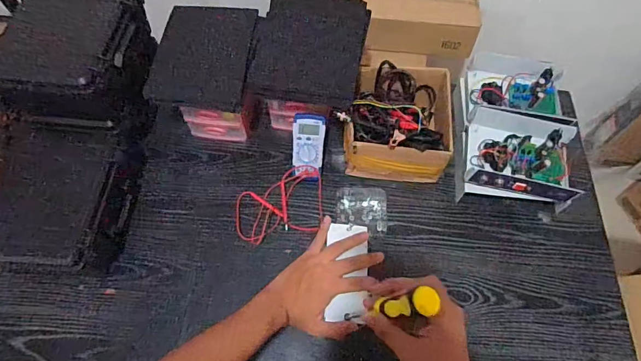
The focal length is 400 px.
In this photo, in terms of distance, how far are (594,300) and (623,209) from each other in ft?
3.454

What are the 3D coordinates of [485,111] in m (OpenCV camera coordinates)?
(0.333, -0.138, 0.802)

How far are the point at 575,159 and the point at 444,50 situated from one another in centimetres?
47.0

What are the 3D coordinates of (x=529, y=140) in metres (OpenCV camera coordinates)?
(0.413, -0.079, 0.786)

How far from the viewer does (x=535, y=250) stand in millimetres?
789

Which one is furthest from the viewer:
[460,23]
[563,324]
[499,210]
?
[460,23]

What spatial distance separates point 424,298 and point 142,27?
0.733 meters

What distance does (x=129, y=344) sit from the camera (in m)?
0.723

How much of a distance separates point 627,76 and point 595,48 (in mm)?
153

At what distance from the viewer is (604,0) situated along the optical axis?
1.367m

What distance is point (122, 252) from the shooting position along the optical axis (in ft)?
2.545

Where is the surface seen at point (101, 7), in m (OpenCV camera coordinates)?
(-0.420, -0.331, 0.763)

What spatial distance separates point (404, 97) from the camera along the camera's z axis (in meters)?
0.874

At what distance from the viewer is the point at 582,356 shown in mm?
705

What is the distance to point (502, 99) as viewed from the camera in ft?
2.761

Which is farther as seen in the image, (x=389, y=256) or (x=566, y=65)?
(x=566, y=65)

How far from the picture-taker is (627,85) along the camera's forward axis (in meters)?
1.390

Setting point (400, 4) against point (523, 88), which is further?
point (400, 4)

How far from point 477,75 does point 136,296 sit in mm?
832

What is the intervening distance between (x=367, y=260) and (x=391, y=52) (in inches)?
29.53

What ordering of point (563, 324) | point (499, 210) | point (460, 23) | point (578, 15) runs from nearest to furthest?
point (563, 324) < point (499, 210) < point (460, 23) < point (578, 15)

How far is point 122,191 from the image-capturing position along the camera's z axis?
798 millimetres
